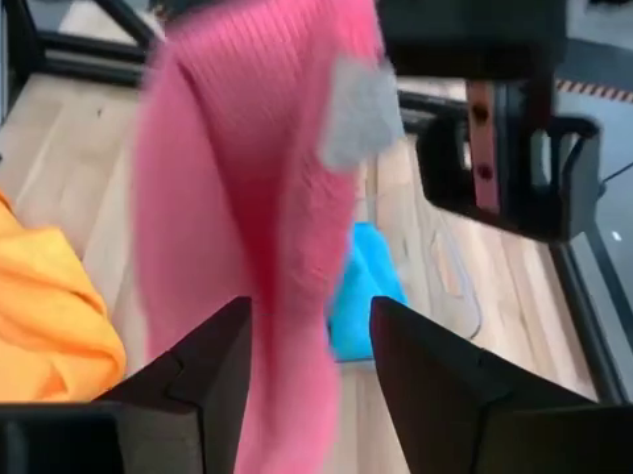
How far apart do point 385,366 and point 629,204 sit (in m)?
2.392

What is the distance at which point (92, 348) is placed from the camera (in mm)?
369

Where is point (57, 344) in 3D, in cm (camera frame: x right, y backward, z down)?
(-23.6, -36.5, 9.8)

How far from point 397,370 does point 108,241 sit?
1.430 ft

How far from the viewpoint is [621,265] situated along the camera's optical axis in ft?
6.005

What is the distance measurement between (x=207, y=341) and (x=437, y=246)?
1.666 feet

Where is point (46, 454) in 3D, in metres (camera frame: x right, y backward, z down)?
(-0.022, -0.033, 0.018)

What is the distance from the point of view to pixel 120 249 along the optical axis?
44.8 cm

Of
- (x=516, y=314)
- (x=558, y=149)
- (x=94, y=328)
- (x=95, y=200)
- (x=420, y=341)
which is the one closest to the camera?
(x=420, y=341)

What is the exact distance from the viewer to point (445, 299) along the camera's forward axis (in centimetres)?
51.4

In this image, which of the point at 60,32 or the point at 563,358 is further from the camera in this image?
the point at 60,32

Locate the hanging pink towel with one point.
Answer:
[255, 225]

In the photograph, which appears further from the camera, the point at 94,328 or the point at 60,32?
the point at 60,32

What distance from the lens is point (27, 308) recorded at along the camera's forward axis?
14.49 inches

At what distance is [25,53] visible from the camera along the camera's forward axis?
0.529m

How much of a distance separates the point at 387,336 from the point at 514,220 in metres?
0.080

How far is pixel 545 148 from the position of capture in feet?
0.457

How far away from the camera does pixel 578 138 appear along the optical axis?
0.442 feet
